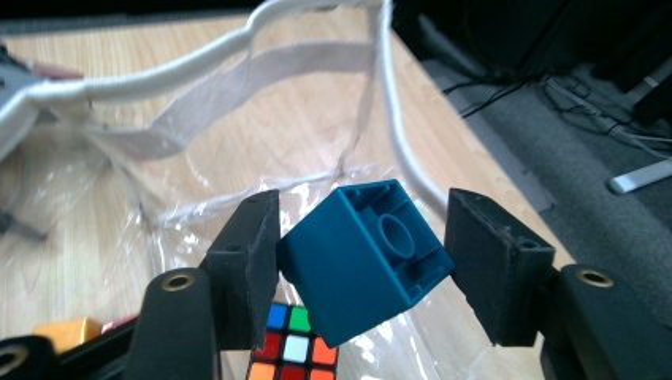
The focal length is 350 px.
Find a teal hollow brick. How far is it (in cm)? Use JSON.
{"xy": [365, 260], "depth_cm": 7.0}
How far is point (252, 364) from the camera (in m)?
0.213
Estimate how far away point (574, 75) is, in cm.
168.0
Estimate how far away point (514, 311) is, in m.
0.069
